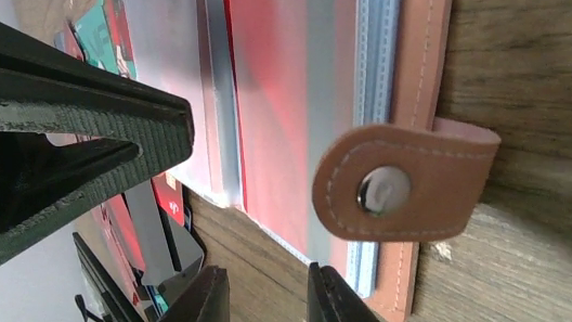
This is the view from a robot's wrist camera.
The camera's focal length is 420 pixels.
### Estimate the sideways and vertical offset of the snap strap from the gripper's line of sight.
2.3 cm to the right and 3.3 cm up

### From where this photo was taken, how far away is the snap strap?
around 7.1 cm

